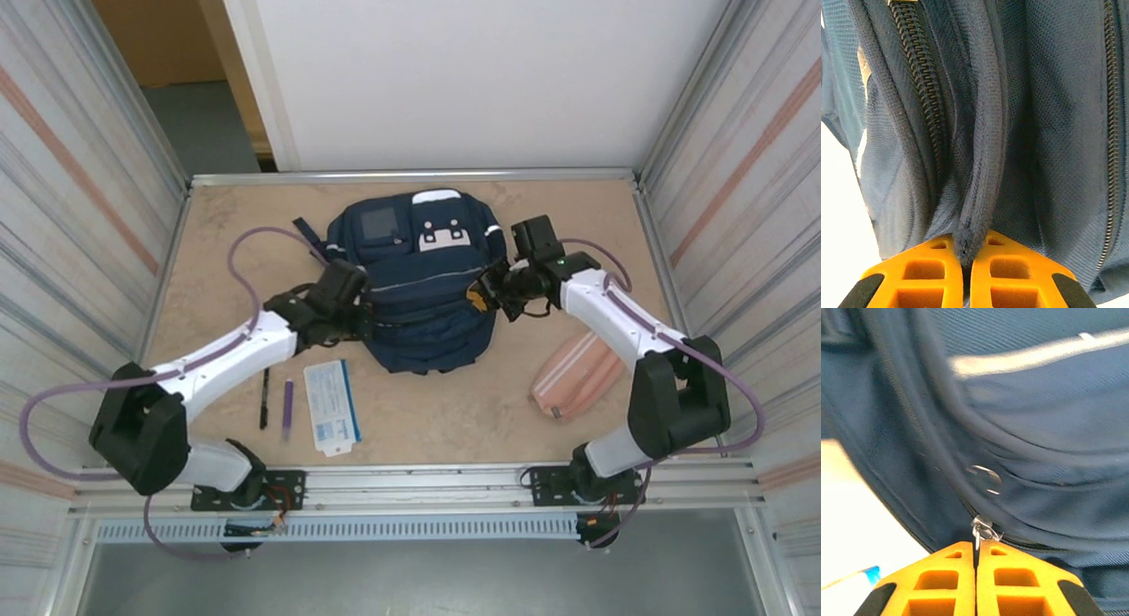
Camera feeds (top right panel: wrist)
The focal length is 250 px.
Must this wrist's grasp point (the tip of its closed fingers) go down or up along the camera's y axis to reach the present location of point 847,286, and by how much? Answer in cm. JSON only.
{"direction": "down", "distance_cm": 31.4}

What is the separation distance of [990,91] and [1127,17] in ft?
0.186

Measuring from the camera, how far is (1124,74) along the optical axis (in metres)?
0.091

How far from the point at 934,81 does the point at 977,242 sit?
0.167 ft

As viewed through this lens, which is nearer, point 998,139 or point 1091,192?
point 998,139

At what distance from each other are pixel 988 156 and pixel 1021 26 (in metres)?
0.048

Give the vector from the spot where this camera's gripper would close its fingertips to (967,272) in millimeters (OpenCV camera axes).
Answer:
(1, -2, -27)

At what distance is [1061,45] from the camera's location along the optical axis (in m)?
0.082

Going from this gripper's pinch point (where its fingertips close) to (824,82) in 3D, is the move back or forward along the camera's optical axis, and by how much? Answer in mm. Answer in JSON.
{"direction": "forward", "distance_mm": 168}

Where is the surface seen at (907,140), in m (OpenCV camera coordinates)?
(-0.022, -0.004, 0.083)

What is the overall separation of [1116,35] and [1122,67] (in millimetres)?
11

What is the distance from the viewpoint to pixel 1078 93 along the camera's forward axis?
0.286ft

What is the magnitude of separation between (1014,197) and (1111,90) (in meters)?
0.055

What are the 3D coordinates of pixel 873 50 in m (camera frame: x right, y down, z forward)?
(-0.030, -0.031, 0.073)

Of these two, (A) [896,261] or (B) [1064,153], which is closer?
(A) [896,261]

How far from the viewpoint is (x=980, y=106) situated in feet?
0.241

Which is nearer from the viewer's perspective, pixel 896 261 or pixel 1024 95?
pixel 896 261

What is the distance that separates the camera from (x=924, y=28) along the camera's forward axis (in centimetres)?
7.5

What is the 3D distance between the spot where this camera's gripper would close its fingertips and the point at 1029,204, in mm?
33

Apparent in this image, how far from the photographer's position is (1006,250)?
0.244ft

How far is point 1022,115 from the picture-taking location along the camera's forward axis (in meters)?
0.097

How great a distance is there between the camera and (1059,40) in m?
0.082

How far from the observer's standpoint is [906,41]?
2.91 inches

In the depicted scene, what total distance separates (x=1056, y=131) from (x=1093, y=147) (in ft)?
0.049

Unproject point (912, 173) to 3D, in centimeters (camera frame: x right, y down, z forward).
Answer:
(-2.2, 0.7, 8.8)
